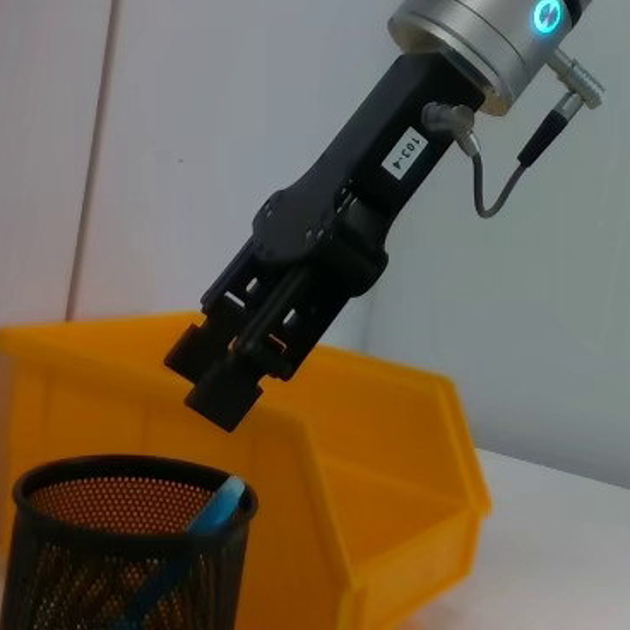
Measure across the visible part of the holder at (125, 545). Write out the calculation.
Physical size ~ 7.5 cm
Edge pixels: (11, 542), (247, 542)
Size in the image = 247 - 11 = 236 px
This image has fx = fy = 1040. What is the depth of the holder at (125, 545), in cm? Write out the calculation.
Distance = focal length * physical size / size in the image = 1040 * 7.5 / 236 = 33.1 cm
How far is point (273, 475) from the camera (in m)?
0.440
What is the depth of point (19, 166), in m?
0.524
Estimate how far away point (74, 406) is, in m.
0.492
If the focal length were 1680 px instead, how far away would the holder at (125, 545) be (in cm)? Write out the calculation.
Distance = focal length * physical size / size in the image = 1680 * 7.5 / 236 = 53.4 cm
